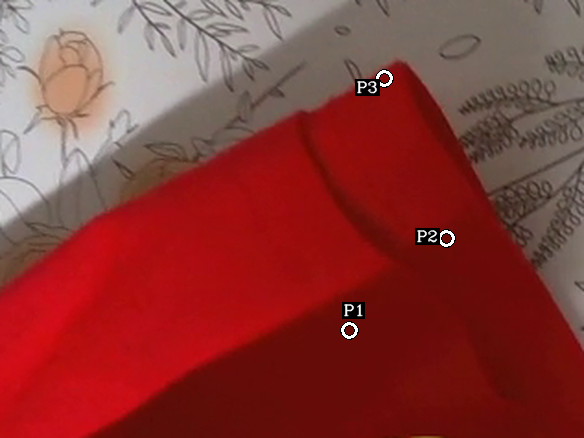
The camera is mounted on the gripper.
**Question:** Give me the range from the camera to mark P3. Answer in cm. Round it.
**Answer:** 14cm

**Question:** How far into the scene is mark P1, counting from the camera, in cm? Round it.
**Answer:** 15cm

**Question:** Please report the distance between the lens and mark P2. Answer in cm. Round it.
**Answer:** 14cm

